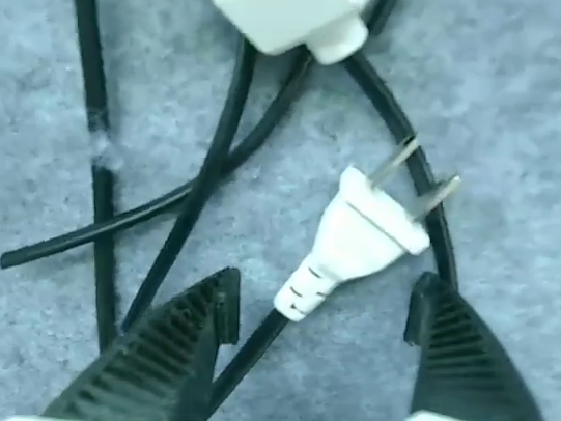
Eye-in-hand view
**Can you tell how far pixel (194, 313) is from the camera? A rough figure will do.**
11cm

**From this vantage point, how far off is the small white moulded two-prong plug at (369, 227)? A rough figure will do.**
12cm

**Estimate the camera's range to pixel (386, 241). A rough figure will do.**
12cm

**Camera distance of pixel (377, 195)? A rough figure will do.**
12cm

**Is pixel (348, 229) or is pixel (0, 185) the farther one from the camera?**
pixel (0, 185)

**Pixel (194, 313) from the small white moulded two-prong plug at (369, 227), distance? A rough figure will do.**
5cm

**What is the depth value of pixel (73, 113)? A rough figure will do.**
13cm

